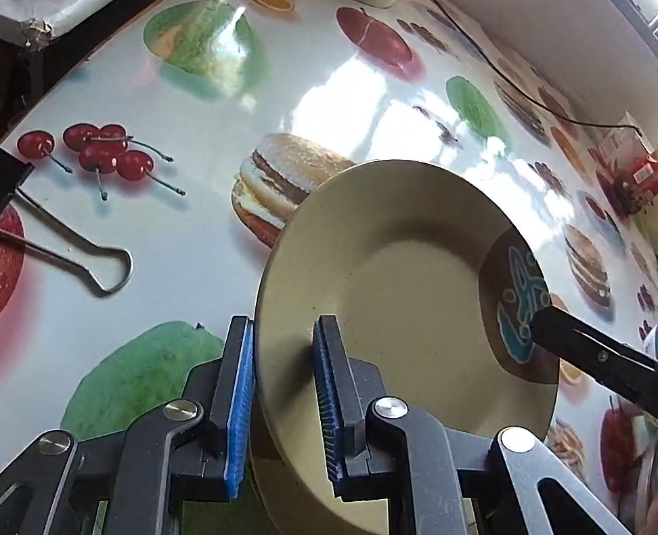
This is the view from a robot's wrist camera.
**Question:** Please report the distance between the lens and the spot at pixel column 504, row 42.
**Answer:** 58.4 centimeters

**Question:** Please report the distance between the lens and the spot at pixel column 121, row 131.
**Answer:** 18.1 centimeters

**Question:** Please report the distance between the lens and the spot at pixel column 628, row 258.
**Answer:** 45.5 centimeters

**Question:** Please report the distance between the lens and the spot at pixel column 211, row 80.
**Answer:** 22.2 centimeters

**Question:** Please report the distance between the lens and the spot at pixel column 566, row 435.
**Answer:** 25.2 centimeters

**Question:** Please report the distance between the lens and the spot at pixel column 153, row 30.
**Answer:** 21.6 centimeters

